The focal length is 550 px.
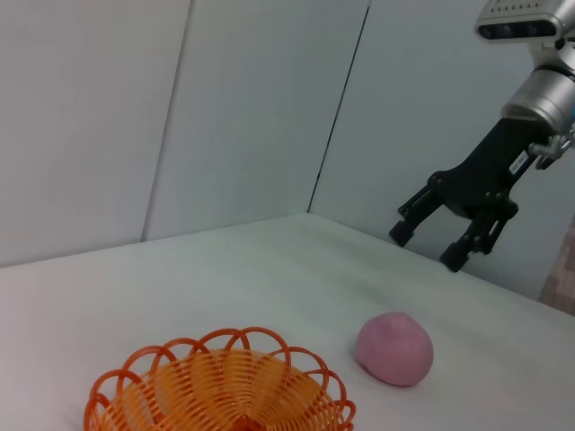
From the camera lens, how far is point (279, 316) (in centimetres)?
52.3

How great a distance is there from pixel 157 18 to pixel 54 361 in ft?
1.078

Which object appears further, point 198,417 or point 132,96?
point 132,96

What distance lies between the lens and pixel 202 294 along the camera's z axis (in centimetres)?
52.8

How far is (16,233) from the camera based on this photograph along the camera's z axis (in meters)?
0.480

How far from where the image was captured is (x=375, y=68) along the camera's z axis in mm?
889

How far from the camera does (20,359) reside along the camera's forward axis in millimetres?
363

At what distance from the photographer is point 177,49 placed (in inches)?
22.11

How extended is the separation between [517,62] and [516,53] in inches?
0.51

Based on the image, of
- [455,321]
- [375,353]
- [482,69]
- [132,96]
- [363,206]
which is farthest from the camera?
[363,206]

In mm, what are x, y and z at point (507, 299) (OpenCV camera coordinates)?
(312, 113, 763)

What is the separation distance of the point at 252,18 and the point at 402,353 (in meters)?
0.421

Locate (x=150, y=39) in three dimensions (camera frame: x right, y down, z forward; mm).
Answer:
(-125, -171, 528)

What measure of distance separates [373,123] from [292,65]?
0.207 meters

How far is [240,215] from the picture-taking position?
2.538 ft

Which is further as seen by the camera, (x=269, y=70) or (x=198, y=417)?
(x=269, y=70)

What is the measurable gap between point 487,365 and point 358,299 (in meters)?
0.149

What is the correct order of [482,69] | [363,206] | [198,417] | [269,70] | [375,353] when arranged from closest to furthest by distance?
1. [198,417]
2. [375,353]
3. [269,70]
4. [482,69]
5. [363,206]

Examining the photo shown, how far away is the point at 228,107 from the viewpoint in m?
0.665

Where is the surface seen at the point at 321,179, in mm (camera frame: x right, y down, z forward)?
(69, -68, 951)

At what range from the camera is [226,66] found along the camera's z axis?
2.088 ft

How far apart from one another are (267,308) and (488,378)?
8.48 inches

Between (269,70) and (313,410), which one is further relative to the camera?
(269,70)
